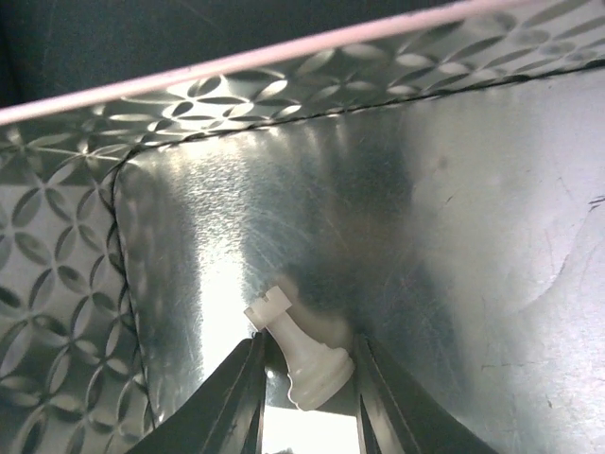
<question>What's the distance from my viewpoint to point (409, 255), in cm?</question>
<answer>9.4</answer>
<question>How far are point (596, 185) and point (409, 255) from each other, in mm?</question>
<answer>46</answer>
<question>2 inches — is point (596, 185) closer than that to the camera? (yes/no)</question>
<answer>no</answer>
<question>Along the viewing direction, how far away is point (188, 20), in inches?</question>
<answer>3.9</answer>
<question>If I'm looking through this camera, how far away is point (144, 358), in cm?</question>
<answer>10.7</answer>
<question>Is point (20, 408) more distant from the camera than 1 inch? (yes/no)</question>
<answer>yes</answer>
